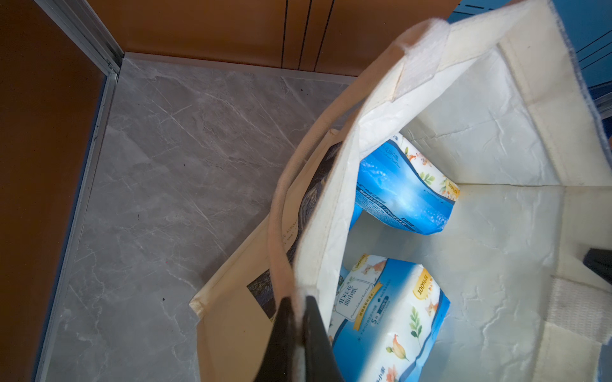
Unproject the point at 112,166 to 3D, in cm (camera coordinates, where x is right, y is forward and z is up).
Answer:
(-31.3, 35.8, 3.2)

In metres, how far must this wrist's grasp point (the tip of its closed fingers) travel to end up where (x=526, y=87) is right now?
0.22

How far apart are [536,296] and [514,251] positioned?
4.0cm

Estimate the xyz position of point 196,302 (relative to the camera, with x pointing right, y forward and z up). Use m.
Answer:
(-0.155, 0.321, -0.161)

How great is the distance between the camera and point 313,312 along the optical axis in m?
0.08

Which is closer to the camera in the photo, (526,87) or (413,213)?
(526,87)

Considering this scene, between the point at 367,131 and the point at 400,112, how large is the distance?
0.087 ft

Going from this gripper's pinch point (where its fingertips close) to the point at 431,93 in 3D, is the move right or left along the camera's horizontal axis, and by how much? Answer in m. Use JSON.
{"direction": "right", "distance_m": 0.084}

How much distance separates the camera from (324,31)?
390mm

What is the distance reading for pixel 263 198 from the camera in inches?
15.01

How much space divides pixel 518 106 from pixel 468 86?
4.0 centimetres

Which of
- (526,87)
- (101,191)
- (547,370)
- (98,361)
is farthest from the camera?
(101,191)

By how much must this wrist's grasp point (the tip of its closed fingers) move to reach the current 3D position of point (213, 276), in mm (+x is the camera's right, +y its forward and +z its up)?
(-137, 240, -80)

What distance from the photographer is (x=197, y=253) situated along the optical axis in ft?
1.14

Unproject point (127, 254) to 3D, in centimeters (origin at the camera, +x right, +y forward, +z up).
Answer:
(-26.8, 33.2, -9.8)

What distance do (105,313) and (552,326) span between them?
1.728 feet

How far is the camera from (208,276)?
34.0 cm

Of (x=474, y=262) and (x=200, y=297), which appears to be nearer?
(x=474, y=262)

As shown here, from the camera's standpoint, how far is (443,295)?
233 mm

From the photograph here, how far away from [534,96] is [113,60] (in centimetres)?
61.8

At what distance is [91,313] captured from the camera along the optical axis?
30.9cm

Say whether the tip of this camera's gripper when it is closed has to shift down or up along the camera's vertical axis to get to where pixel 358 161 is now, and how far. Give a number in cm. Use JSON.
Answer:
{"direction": "up", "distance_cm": 6.4}

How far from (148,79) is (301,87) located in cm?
28.9

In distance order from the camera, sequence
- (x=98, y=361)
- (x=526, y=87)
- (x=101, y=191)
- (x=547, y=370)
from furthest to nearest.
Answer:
(x=101, y=191), (x=98, y=361), (x=547, y=370), (x=526, y=87)

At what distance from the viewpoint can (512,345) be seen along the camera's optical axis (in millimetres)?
210

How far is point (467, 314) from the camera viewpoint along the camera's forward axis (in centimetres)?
24.2

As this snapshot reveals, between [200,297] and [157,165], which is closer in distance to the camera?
[200,297]
